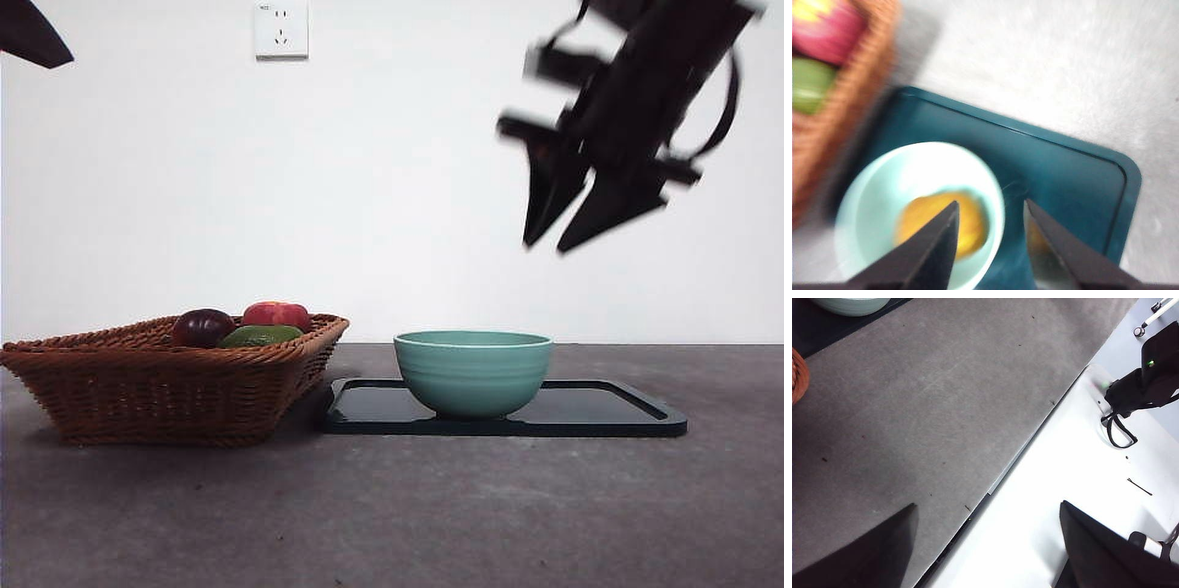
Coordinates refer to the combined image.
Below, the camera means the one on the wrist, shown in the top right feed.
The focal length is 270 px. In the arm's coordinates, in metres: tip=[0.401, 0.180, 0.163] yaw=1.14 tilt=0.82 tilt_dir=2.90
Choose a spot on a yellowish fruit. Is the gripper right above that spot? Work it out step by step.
Yellowish fruit: at (972, 224)
Where the gripper would land: (1019, 238)
Offset right in the picture ~ -0.033 m
Offset up in the picture ~ 0.008 m
Picture right, in the arm's axes = (cos(yaw), sin(yaw)) = (cos(1.14), sin(1.14)) = (0.418, 0.909)
Picture up, in the arm's axes = (-sin(yaw), cos(yaw)) = (-0.909, 0.418)
Move = offset right * picture right + offset up * picture up = -0.033 * (0.418, 0.909) + 0.008 * (-0.909, 0.418) = (-0.021, -0.027) m
Goal = tip + move = (0.401, 0.180) + (-0.021, -0.027) = (0.380, 0.153) m
Length of the move = sqrt((-0.021)**2 + (-0.027)**2) = 0.034 m
Lined up (within 0.02 m)? 0.034 >= 0.02, so no
